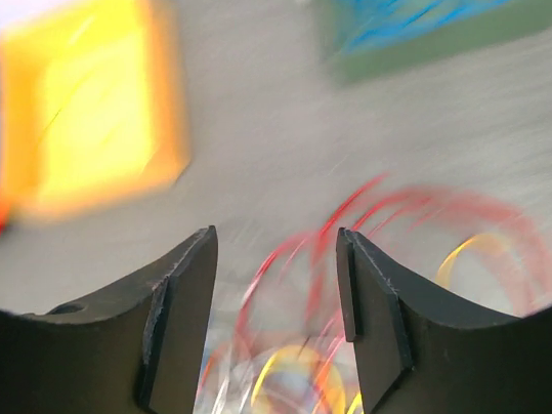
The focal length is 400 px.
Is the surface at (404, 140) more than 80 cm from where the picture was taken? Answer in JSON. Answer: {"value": false}
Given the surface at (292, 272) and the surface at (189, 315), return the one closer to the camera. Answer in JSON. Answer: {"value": "surface at (189, 315)"}
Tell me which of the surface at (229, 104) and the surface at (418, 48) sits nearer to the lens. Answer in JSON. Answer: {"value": "surface at (418, 48)"}
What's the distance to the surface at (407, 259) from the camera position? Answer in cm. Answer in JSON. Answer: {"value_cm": 33}
